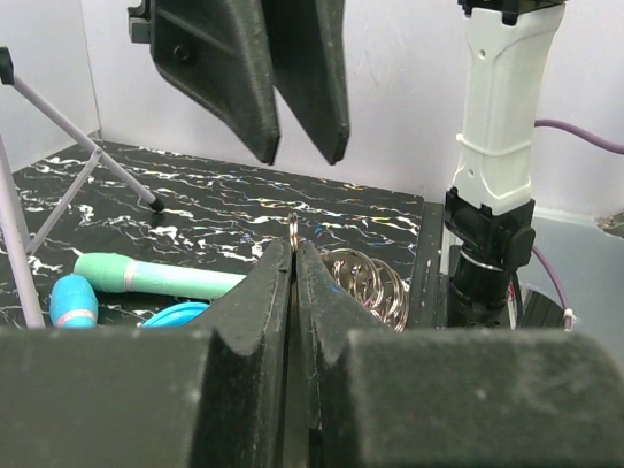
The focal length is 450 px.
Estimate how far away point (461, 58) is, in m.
0.697
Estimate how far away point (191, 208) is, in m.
0.709
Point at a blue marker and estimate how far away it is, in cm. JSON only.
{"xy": [74, 306], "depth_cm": 44.5}
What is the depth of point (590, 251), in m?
0.655
